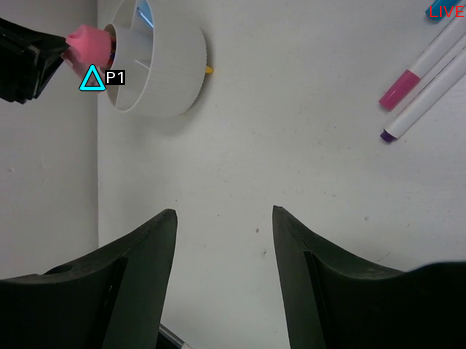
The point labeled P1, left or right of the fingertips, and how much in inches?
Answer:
7.0 inches left.
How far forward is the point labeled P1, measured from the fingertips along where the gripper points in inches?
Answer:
10.2 inches.
